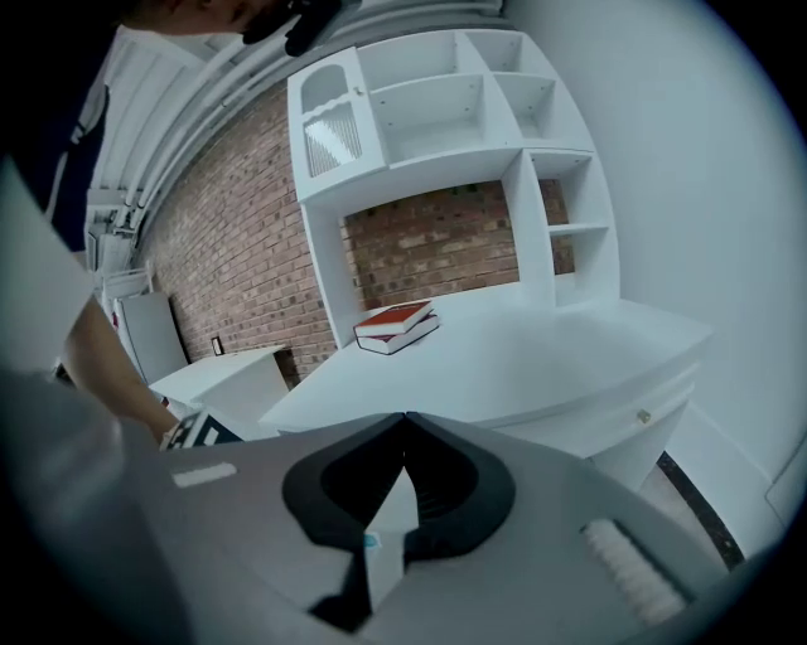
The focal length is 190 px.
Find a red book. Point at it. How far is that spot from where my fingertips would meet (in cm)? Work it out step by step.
Where the fingertips would meet: pixel (394, 408), depth: about 10.7 cm
Red book: pixel (376, 343), depth: about 50.8 cm
Forward = object depth - fingertip depth = 50.8 - 10.7 = 40.1 cm
Right of the fingertips: about -7.5 cm
Down from the fingertips: about 1.5 cm
Total distance = sqrt(forward^2 + right^2 + down^2) = sqrt(40.1^2 + (-7.5)^2 + 1.5^2) = 40.8 cm
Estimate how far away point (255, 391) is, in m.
0.753
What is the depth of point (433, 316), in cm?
60.6
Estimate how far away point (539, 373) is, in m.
0.269
